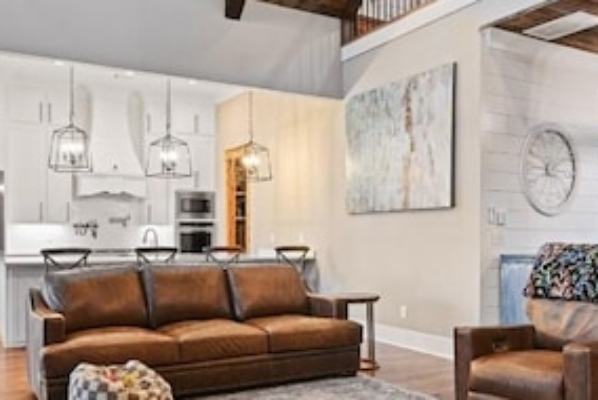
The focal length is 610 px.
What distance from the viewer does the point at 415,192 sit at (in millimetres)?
5726

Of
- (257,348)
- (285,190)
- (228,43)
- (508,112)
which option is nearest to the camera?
(257,348)

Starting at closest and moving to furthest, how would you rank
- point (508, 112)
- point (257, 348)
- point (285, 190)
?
point (257, 348) → point (508, 112) → point (285, 190)

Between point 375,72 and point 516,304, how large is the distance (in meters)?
2.81

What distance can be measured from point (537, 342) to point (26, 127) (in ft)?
23.2

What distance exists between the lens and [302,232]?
25.3 ft

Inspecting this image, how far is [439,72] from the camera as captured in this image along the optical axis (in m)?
5.58

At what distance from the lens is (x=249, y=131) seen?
8697mm

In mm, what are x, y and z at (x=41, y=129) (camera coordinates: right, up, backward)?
(-3481, 927, -8250)

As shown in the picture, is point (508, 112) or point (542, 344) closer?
point (542, 344)

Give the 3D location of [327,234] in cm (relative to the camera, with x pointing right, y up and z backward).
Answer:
(34, -43, -715)

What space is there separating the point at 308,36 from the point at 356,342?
375cm

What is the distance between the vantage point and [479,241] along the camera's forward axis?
5.15 meters

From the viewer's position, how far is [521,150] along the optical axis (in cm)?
540

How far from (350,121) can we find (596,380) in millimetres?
4440

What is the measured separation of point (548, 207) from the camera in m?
5.57

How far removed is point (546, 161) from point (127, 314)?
12.8ft

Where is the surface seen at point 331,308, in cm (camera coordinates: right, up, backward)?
(25, -85, -465)

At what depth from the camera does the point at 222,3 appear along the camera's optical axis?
6.42 m

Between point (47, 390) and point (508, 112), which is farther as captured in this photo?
point (508, 112)

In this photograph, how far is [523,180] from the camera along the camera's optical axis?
5.40 metres

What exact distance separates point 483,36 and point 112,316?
3736 mm

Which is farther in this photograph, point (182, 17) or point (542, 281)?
point (182, 17)
